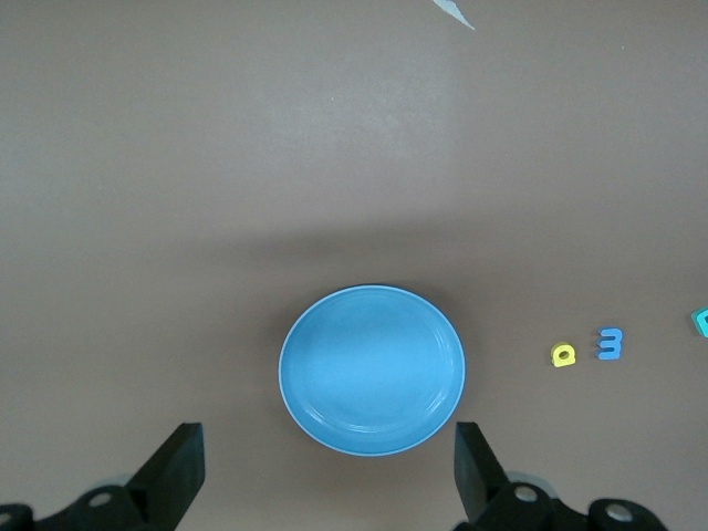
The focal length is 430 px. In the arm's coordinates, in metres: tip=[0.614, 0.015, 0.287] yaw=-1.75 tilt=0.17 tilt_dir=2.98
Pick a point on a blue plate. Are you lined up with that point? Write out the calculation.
Blue plate: pixel (372, 371)
Where the gripper would land: (346, 258)
Offset right in the image ≈ 0.026 m
Offset up in the image ≈ -0.125 m
Image right, in the arm's axes = (cos(yaw), sin(yaw)) = (cos(-1.75), sin(-1.75)) = (-0.178, -0.984)
Image up, in the arm's axes = (-sin(yaw), cos(yaw)) = (0.984, -0.178)
Move = offset right × image right + offset up × image up = 0.026 × (-0.178, -0.984) + (-0.125) × (0.984, -0.178) = (-0.128, -0.003) m
New position = tip + move = (0.614, 0.015) + (-0.128, -0.003) = (0.486, 0.012) m
Distance to move = √((-0.128)² + (-0.003)²) = 0.128 m
Lined up (within 0.02 m)? 0.128 ≥ 0.02, so no
